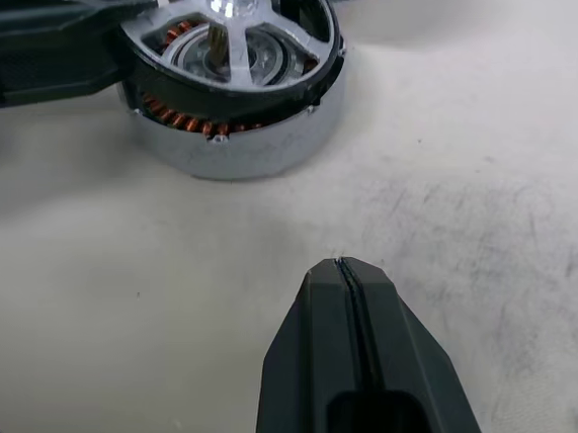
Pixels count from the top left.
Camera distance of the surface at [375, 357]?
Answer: I'd say 6.1 cm.
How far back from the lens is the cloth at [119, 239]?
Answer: I can't spot any cloth.
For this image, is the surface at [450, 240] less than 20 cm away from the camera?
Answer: Yes
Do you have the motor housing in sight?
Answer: Yes
